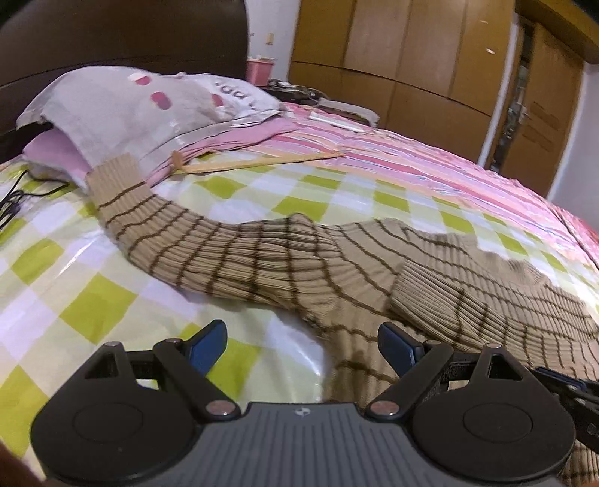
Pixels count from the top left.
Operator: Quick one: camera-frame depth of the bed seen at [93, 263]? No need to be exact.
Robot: Maybe 21 cm.
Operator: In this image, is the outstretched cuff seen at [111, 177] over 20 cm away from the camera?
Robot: yes
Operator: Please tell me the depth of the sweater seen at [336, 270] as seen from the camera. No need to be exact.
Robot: The camera is 21 cm from the sweater seen at [336, 270].
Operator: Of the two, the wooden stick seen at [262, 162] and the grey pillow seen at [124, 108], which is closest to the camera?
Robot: The grey pillow is closer.
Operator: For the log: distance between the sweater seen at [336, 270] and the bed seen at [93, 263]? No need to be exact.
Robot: I'd say 22 cm.
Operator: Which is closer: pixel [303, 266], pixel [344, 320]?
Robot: Pixel [344, 320] is nearer.
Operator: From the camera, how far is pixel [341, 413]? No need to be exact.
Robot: Around 6 cm.
